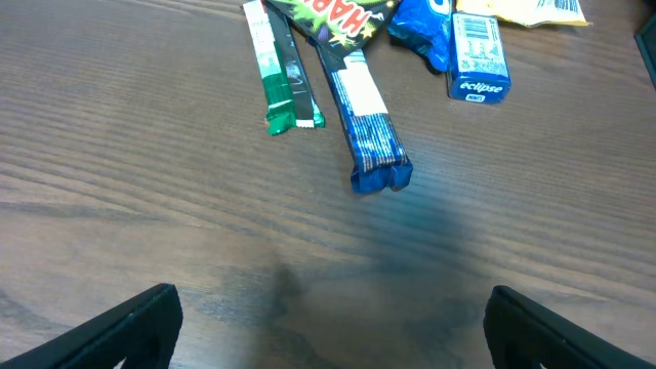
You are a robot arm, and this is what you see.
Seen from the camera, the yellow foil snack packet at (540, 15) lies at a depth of 277 millimeters.
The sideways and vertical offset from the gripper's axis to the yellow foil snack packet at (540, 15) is 177 millimeters to the right and 78 millimeters up.
